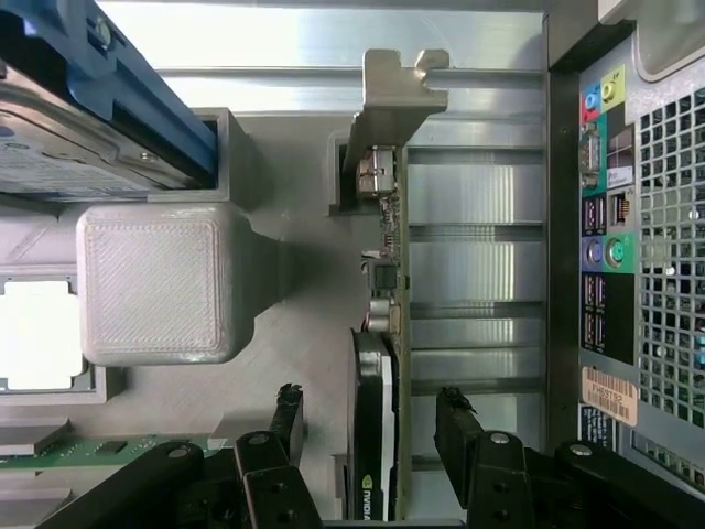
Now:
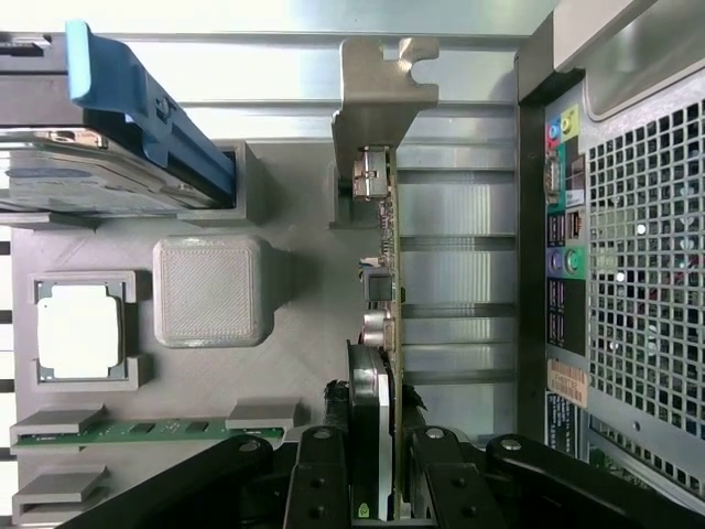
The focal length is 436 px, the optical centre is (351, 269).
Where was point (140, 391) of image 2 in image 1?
[110, 404]
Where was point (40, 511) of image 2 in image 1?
out of view
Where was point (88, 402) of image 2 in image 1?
[50, 417]
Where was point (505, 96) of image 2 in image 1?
[531, 63]
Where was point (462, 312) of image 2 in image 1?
[480, 312]
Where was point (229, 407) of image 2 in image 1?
[214, 422]
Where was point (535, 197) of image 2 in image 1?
[567, 180]
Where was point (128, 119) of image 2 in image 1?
[29, 30]
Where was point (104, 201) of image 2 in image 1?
[55, 177]
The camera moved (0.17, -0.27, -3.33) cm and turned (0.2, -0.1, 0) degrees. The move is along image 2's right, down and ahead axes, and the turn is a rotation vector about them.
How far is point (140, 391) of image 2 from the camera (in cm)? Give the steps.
Same point in image 1: (110, 404)
Lens distortion: small
Corrected for the turn = (110, 404) rotated by (-0.2, 0.1, 0) degrees = (111, 406)
Parallax in x = 111 - 140 = -29 px
Pixels from centre = 111 - 351 = -240 px
Depth = (focal length * move right - pixels from centre * move ahead) / parallax = (436 * 0.17 - (-240) * (-3.33)) / (-29) = (74.12 - 799.2) / (-29) = -725.08 / (-29) = 25.0 cm
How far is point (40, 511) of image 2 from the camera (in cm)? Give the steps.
Same point in image 1: out of view, so can't triangulate
Depth by eye ~ 22.2 cm
